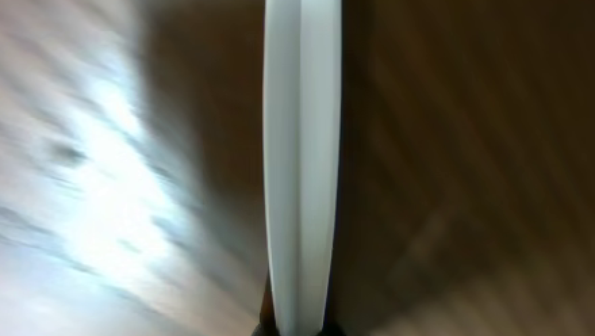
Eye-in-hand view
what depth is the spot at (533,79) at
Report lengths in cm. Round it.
7 cm
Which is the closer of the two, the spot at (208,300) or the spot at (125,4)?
the spot at (125,4)
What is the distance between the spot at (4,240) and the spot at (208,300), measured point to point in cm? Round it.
4 cm
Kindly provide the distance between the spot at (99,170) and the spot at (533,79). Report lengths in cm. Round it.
7 cm
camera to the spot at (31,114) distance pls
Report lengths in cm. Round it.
7 cm
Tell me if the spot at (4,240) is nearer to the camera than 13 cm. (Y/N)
Y
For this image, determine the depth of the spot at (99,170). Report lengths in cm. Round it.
7 cm
